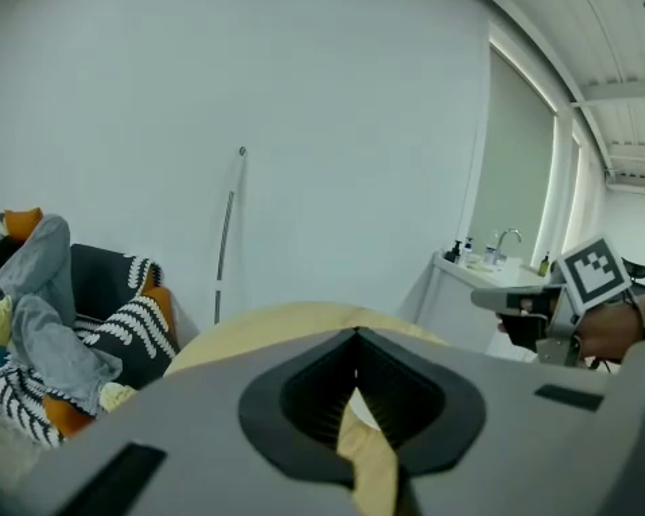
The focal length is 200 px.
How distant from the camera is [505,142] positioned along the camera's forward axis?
0.946 meters

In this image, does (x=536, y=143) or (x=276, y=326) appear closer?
(x=276, y=326)

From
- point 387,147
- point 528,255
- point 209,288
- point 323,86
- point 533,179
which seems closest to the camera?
point 323,86

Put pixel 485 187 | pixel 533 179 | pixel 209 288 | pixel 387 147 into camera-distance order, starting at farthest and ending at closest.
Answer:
1. pixel 533 179
2. pixel 485 187
3. pixel 209 288
4. pixel 387 147

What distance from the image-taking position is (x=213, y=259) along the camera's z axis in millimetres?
833

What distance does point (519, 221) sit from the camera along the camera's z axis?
1217mm

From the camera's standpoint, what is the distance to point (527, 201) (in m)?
1.183

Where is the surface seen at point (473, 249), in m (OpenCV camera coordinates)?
(0.999, -0.030, 1.130)

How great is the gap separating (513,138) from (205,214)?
2040 mm

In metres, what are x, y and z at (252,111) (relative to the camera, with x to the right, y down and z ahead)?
(-0.293, -0.557, 0.664)

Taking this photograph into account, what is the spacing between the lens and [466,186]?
91.1cm

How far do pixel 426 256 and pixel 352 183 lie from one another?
56.8cm

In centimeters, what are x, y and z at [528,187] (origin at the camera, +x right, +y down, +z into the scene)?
(176.2, -56.1, 114.3)

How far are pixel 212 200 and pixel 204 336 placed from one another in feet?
1.828

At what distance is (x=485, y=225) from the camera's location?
1.112 meters

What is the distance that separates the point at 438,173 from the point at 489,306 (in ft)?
2.954

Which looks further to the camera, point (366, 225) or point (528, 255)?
point (528, 255)

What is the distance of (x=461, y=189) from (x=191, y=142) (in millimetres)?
1310

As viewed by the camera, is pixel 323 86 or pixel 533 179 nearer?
pixel 323 86

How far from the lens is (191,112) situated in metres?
0.626

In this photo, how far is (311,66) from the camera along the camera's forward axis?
24.65 inches

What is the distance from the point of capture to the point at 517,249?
1.320m

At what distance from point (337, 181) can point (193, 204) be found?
23.42 inches
